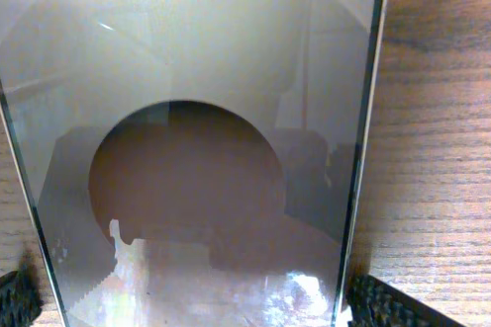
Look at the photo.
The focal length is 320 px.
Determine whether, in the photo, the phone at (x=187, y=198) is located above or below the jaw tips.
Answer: above
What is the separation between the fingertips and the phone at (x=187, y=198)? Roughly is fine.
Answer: 3 centimeters
